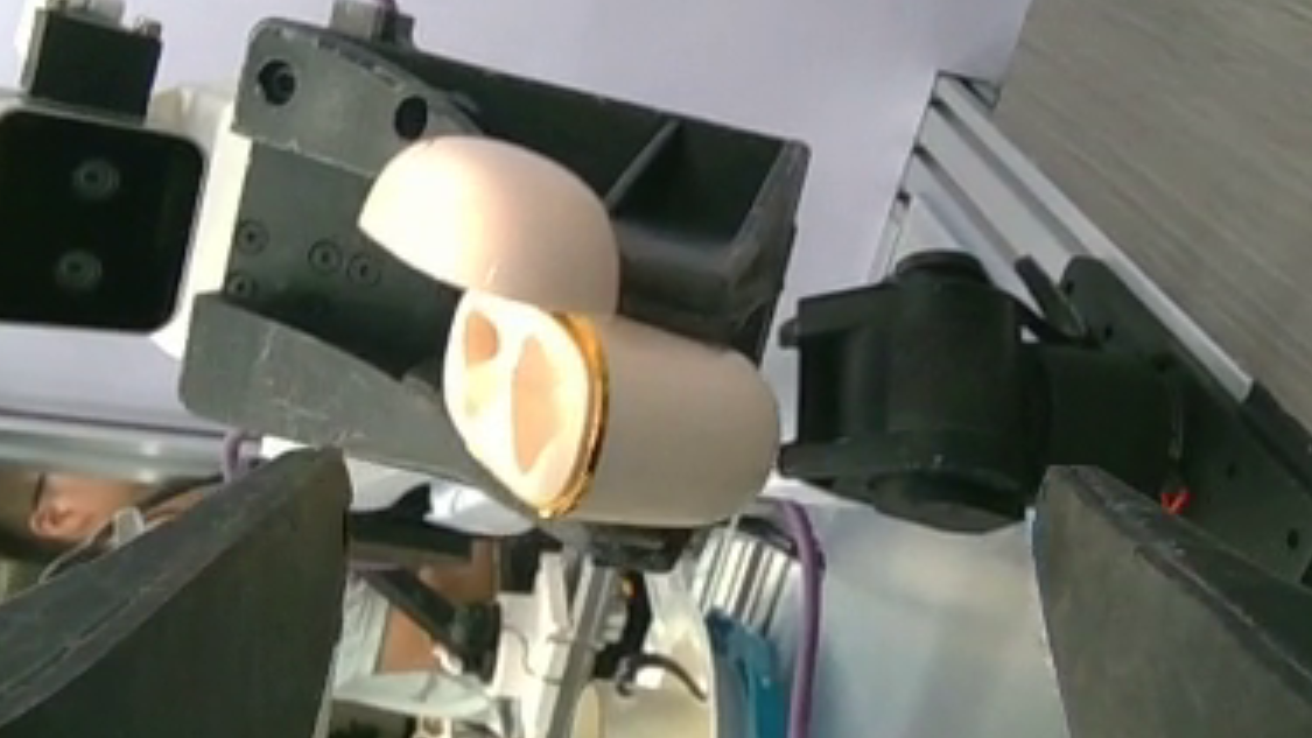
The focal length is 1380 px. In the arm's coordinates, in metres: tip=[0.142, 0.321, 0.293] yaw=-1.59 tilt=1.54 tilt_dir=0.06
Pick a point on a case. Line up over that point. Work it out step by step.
Case: pixel (638, 410)
Where the gripper would land: right of the picture
Offset right in the picture: about 0.000 m
Offset up in the picture: about 0.009 m
Picture right, in the arm's axes = (cos(yaw), sin(yaw)) = (cos(-1.59), sin(-1.59)) = (-0.019, -1.000)
Picture up, in the arm's axes = (-sin(yaw), cos(yaw)) = (1.000, -0.019)
Move = offset right * picture right + offset up * picture up = 0.000 * (-0.019, -1.000) + 0.009 * (1.000, -0.019) = (0.009, 0.000) m
Goal = tip + move = (0.142, 0.321) + (0.009, 0.000) = (0.151, 0.321) m
Length of the move = sqrt(0.009^2 + 0.000^2) = 0.009 m
Lined up already (within 0.02 m)? 0.009 < 0.02, so yes
